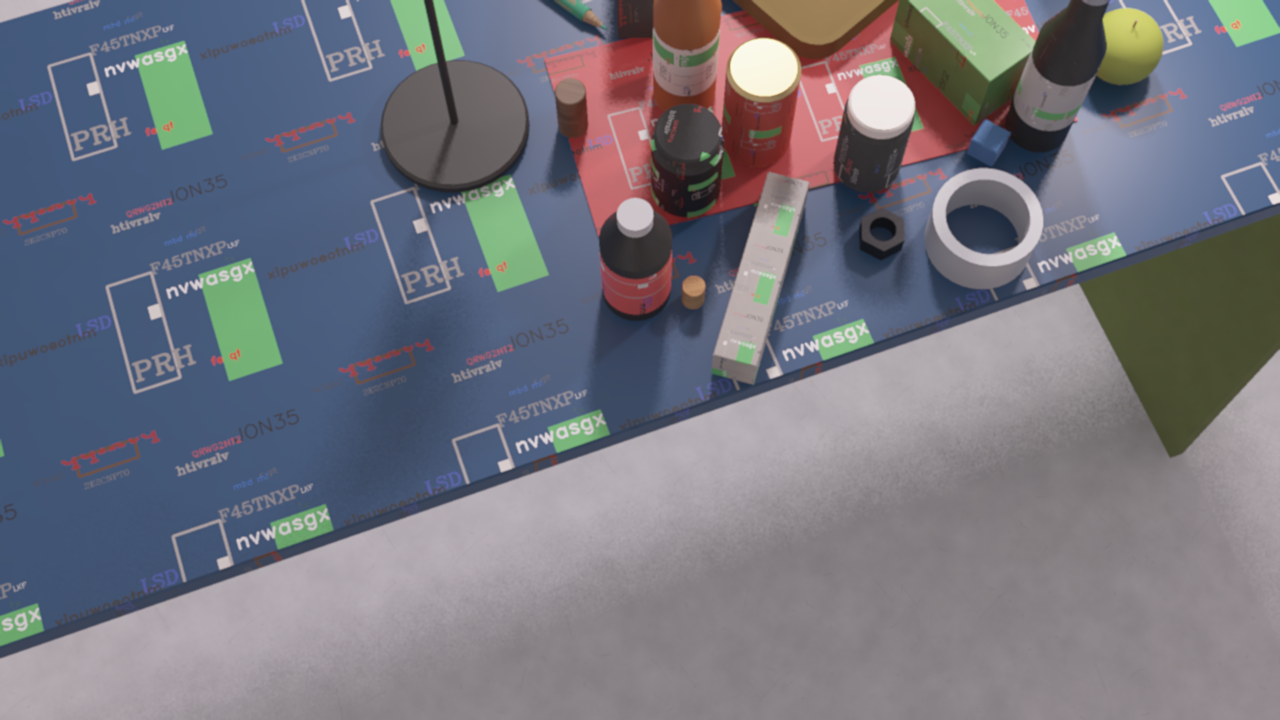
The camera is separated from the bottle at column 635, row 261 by 135 cm.
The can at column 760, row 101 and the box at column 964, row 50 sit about 21 cm from each other.
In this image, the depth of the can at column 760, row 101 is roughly 140 cm.
